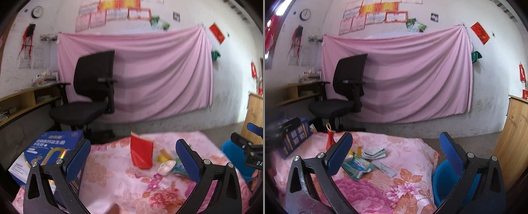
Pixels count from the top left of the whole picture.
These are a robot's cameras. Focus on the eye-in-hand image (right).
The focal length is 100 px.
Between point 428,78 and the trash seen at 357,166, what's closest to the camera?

The trash seen at 357,166.

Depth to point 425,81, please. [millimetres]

997 mm.

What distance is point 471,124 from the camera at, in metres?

1.082 m.

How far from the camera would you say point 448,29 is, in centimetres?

83.0 cm.

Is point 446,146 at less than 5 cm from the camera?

Nope.

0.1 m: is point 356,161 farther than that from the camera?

Yep.

